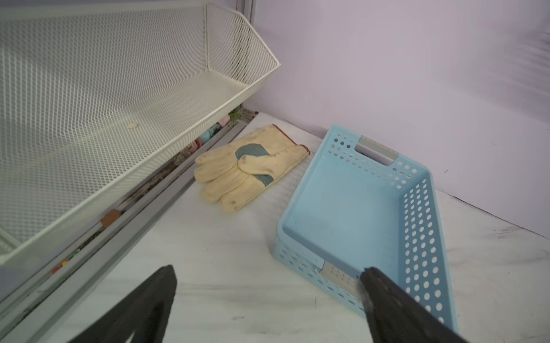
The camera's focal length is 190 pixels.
Work out how far left or right the work glove at <247, 169> is from the claw. Round it. Answer: Maybe 4 cm left.
At what distance from the camera does the light blue basket at <351, 213> appear? Round it. Answer: About 38 cm.
Does the light blue basket at <351, 213> lie left or right of the jaws? Answer: That's right.
20 cm forward along the gripper axis — would that still leave it short of the work glove at <247, 169>? True or false? Answer: True.
